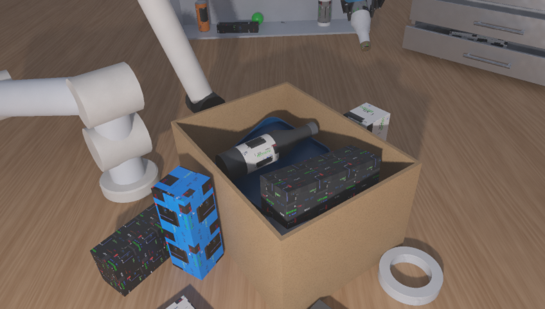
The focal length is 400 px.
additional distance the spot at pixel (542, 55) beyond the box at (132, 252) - 70.0 centimetres.
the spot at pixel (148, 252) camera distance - 76.2 centimetres.
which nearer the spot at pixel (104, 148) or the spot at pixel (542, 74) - The spot at pixel (104, 148).
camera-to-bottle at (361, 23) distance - 118.9 centimetres.
